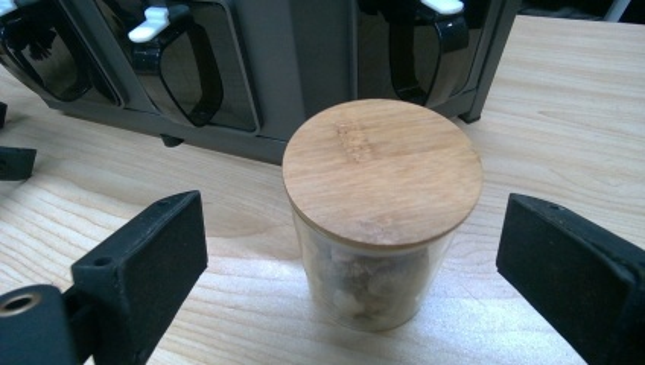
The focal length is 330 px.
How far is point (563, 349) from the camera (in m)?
0.150
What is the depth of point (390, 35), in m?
0.165
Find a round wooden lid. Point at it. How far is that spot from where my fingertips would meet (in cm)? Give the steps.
Where the fingertips would meet: pixel (348, 201), depth ~ 11.2 cm
Round wooden lid: pixel (382, 165), depth ~ 11.3 cm
Forward = object depth - fingertip depth = 11.3 - 11.2 = 0.1 cm
Right of the fingertips ~ 1.2 cm
Down from the fingertips ~ -1.2 cm
Total distance = sqrt(forward**2 + right**2 + down**2) = sqrt(0.1**2 + 1.2**2 + (-1.2)**2) = 1.7 cm
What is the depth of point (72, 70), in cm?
22.1
